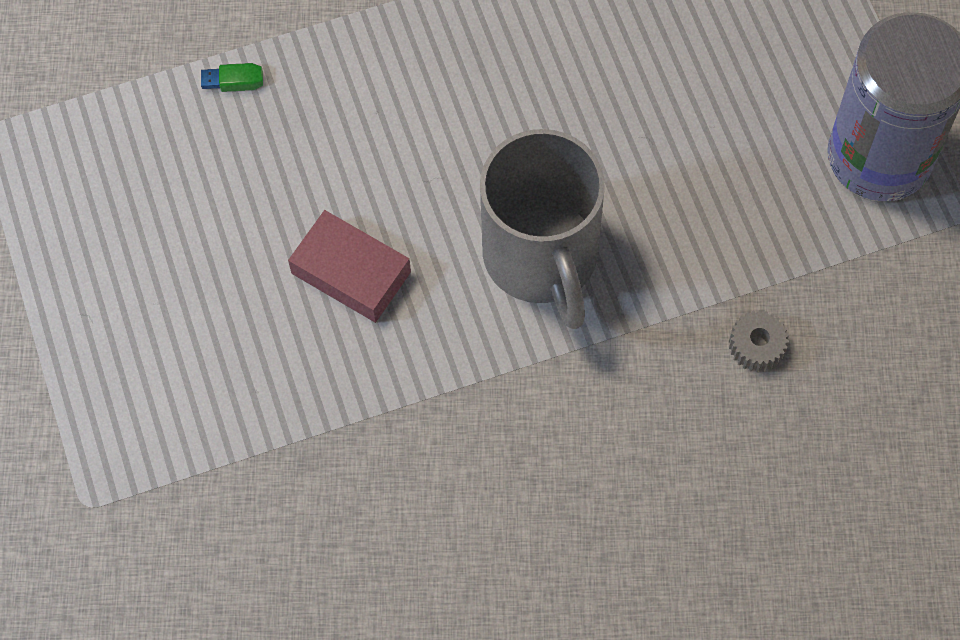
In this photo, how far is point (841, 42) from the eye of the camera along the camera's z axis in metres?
1.250

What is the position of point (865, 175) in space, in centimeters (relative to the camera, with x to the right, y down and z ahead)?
(23.3, -8.7, 117.9)

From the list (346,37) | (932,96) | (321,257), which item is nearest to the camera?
(932,96)

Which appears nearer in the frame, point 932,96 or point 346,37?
point 932,96

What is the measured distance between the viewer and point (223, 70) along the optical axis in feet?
4.062

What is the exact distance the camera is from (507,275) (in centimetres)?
116.2

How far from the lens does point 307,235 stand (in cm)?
118.2

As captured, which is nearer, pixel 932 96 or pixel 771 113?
pixel 932 96

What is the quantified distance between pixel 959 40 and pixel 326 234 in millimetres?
388

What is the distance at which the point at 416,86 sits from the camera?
1.243m

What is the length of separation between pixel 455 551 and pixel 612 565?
0.298ft

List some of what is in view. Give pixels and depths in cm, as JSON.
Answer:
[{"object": "gear", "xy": [758, 329], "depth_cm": 116.5}, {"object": "block", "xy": [350, 266], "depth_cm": 117.4}]

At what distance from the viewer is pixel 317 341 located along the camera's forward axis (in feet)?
3.866

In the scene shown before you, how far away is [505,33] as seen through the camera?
1257mm

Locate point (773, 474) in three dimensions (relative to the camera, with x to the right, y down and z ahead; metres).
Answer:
(0.172, 0.090, 1.143)

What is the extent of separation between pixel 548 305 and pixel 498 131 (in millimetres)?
123

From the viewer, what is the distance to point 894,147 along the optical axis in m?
1.137

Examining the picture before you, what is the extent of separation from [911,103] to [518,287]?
0.829 feet
